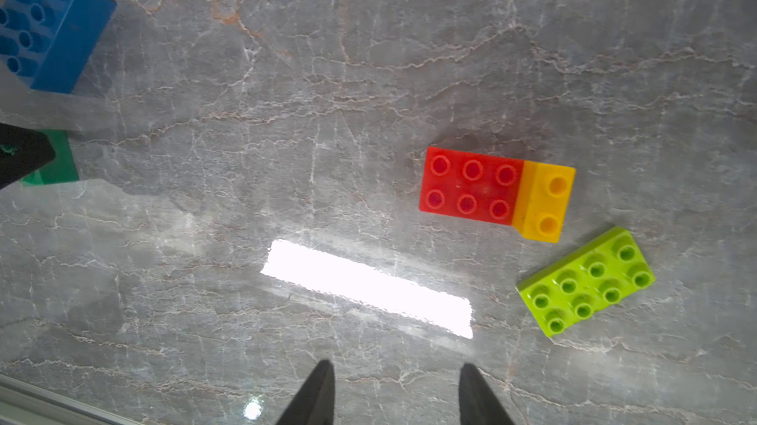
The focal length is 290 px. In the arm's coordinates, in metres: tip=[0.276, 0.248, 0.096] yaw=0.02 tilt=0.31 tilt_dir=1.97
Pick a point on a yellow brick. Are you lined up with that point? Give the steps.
Yellow brick: pixel (546, 182)
Where the gripper would land: (411, 275)
Gap right in the picture ≈ 0.058 m
Gap up in the picture ≈ 0.057 m
Picture right, in the arm's axes = (cos(yaw), sin(yaw)) = (cos(0.02), sin(0.02)) = (1.000, 0.020)
Picture up, in the arm's axes = (-sin(yaw), cos(yaw)) = (-0.020, 1.000)
Move = gap right × picture right + gap up × picture up = 0.058 × (1.000, 0.020) + 0.057 × (-0.020, 1.000) = (0.057, 0.058) m
New position = tip + move = (0.276, 0.248) + (0.057, 0.058) = (0.333, 0.306) m
Distance to move = √(0.057² + 0.058²) = 0.081 m
Lined up (within 0.02 m)? 0.081 ≥ 0.02, so no
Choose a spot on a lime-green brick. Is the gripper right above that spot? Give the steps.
Lime-green brick: pixel (604, 271)
Where the gripper would land: (411, 275)
Gap right in the picture ≈ 0.102 m
Gap up in the picture ≈ 0.012 m
Picture right, in the arm's axes = (cos(yaw), sin(yaw)) = (cos(0.02), sin(0.02)) = (1.000, 0.020)
Picture up, in the arm's axes = (-sin(yaw), cos(yaw)) = (-0.020, 1.000)
Move = gap right × picture right + gap up × picture up = 0.102 × (1.000, 0.020) + 0.012 × (-0.020, 1.000) = (0.102, 0.014) m
New position = tip + move = (0.276, 0.248) + (0.102, 0.014) = (0.378, 0.262) m
Distance to move = √(0.102² + 0.014²) = 0.103 m
Lined up (within 0.02 m)? 0.103 ≥ 0.02, so no
